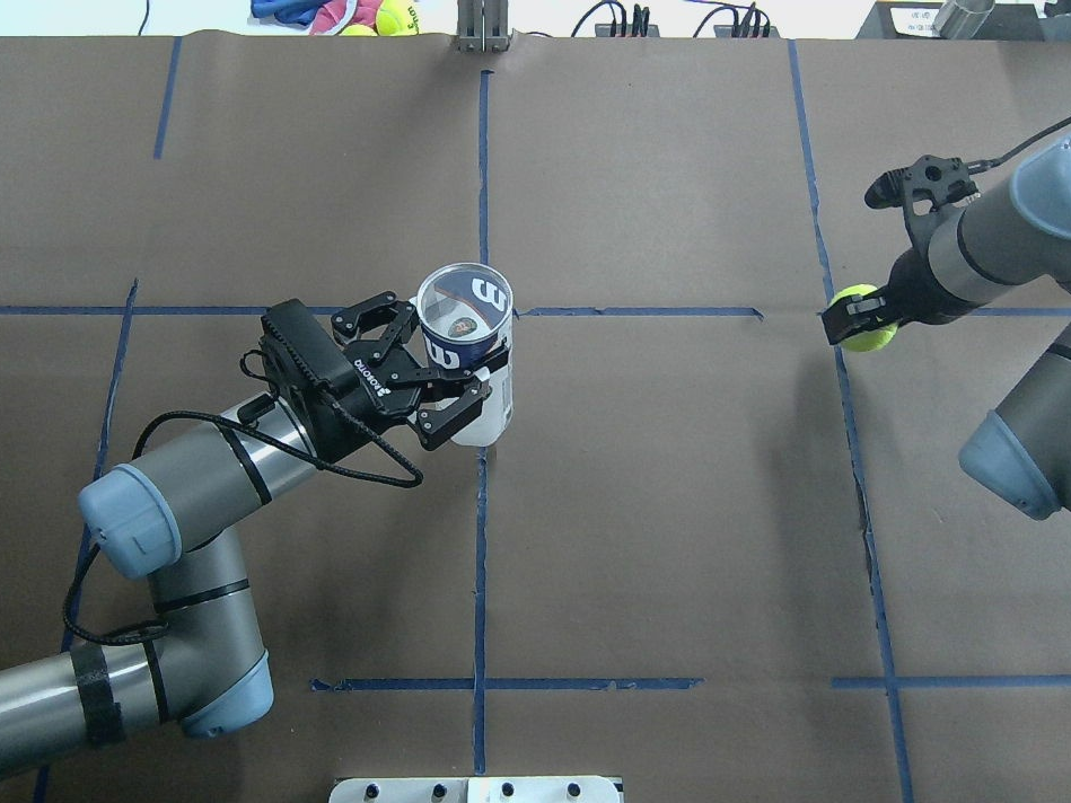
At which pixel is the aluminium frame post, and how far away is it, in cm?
(483, 25), 99.2 cm
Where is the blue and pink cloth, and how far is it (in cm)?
(323, 15), 116.9 cm
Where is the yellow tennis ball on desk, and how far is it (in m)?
(392, 17), 1.115 m
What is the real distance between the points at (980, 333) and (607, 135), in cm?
49.0
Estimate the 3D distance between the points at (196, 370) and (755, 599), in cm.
63.7
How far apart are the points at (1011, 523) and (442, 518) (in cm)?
59.0
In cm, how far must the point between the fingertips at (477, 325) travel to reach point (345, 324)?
11.1
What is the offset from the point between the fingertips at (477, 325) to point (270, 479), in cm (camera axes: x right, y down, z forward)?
-14.6, 12.2, -10.7
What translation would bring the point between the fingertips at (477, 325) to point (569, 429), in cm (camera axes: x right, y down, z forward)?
9.3, 9.4, 17.6
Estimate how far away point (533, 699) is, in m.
0.750
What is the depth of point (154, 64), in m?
1.020
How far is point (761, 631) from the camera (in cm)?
77.7
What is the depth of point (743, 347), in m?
0.887
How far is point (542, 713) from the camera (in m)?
0.744
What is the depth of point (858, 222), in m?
0.939
